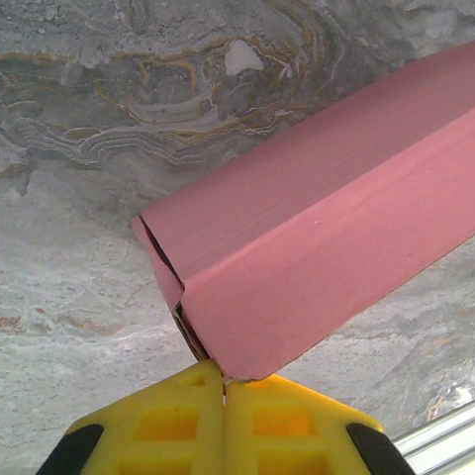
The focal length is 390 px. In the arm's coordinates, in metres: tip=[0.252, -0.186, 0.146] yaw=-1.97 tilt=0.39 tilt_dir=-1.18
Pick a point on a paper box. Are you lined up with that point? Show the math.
Paper box: pixel (269, 251)
Going straight down, the gripper lands at: (155, 261)
Gap right in the picture ≈ 0.014 m
Gap up in the picture ≈ 0.031 m
Picture right, in the arm's axes = (cos(yaw), sin(yaw)) = (cos(-1.97), sin(-1.97)) = (-0.389, -0.921)
Picture up, in the arm's axes = (-sin(yaw), cos(yaw)) = (0.921, -0.389)
Move = gap right × picture right + gap up × picture up = 0.014 × (-0.389, -0.921) + 0.031 × (0.921, -0.389) = (0.023, -0.025) m
Goal = tip + move = (0.252, -0.186) + (0.023, -0.025) = (0.275, -0.211) m
Length of the move = √(0.023² + (-0.025)²) = 0.034 m
Lined up (within 0.02 m)? 0.034 ≥ 0.02, so no
